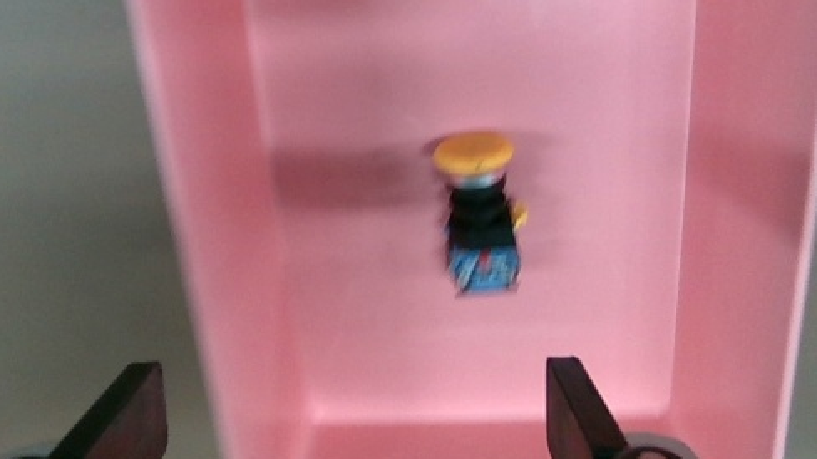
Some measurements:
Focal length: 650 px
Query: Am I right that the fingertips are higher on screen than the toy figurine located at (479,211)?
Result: Nope.
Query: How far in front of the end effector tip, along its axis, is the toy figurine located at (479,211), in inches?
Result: 6.5 in ahead.
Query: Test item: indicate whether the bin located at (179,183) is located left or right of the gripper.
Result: Should be left.
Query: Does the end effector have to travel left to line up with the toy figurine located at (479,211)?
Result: Nope
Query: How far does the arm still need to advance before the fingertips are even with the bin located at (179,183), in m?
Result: About 0.097 m, forward only.
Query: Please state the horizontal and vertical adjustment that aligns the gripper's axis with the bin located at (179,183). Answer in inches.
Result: Shift 2.9 in to the left and 1.2 in up.
